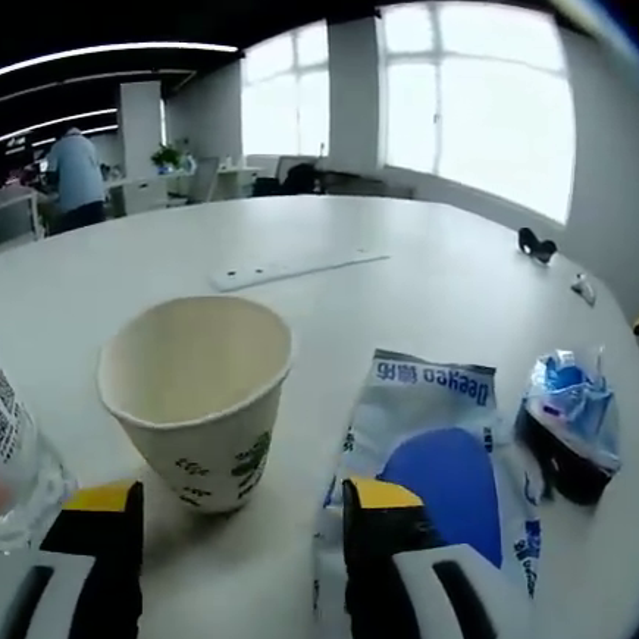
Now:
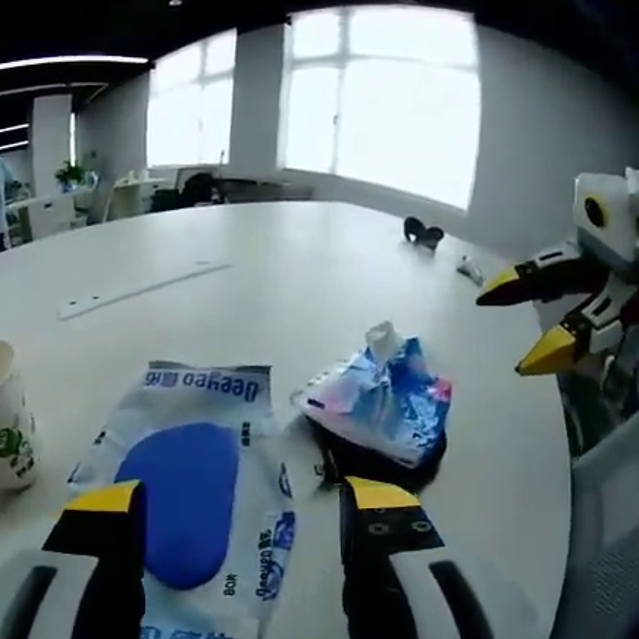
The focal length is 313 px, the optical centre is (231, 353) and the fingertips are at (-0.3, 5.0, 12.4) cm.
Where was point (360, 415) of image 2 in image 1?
[579, 425]
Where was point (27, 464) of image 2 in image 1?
[255, 481]
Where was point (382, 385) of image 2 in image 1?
[606, 397]
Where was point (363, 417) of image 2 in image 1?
[584, 428]
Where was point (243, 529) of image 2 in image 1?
[506, 538]
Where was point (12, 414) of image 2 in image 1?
[273, 414]
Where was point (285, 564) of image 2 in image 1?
[533, 573]
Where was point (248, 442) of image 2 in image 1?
[491, 449]
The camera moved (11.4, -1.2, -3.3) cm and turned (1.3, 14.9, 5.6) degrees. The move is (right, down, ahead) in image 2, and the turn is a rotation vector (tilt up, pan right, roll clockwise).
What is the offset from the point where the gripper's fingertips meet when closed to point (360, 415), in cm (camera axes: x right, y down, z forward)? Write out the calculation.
Match in image 1: (579, 425)
Lens distortion: too large to triangulate
Estimated depth ≈ 17.9 cm
Right of the camera ≈ 8.0 cm
Down from the camera ≈ 3.8 cm
From the fingertips = (right, down, depth) - fingertips = (8.0, 3.8, 17.9) - (-0.3, 5.0, 12.4) = (8.3, -1.2, 5.5) cm
Would closing now pinch that exact spot? no
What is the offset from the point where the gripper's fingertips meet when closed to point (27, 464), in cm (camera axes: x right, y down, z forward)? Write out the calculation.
Match in image 1: (255, 481)
Lens distortion: too large to triangulate
Estimated depth ≈ 15.8 cm
Right of the camera ≈ -13.0 cm
Down from the camera ≈ 7.1 cm
From the fingertips = (right, down, depth) - fingertips = (-13.0, 7.1, 15.8) - (-0.3, 5.0, 12.4) = (-12.7, 2.1, 3.4) cm
Would closing now pinch that exact spot? no
